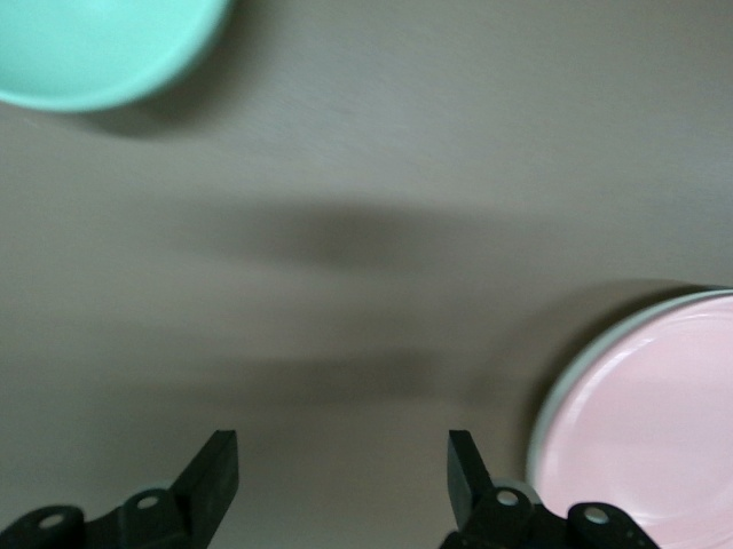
[request] Give me the direct distance from the pink plate at (653, 435) to the pale green bowl at (93, 47).
A. 0.362 meters B. 0.740 meters
[reply] A
[request] The pale green bowl at (93, 47) and the point at (645, 466): which of them is farther from the lens?
A. the point at (645, 466) B. the pale green bowl at (93, 47)
[reply] A
[request] Find the depth of the pink plate at (653, 435).
A. 0.270 meters B. 0.136 meters
[reply] A
[request] For this image, determine the depth of the point at (383, 412).
A. 0.141 meters B. 0.076 meters C. 0.263 meters D. 0.040 meters
[reply] C
[request] Where along the depth axis is the point at (367, 396), counting from the camera?
A. 0.405 meters B. 0.107 meters C. 0.166 meters D. 0.260 meters
[reply] D
[request] Distance of the point at (396, 95) from the lens?
A. 0.220 meters B. 0.428 meters
[reply] A
[request] What's the depth of the point at (709, 331) in this frame?
A. 0.250 meters B. 0.401 meters C. 0.642 meters D. 0.156 meters
[reply] A
[request] From the camera, how far is the point at (415, 467)?
A. 0.180 meters B. 0.630 meters C. 0.274 meters D. 0.415 meters
[reply] C
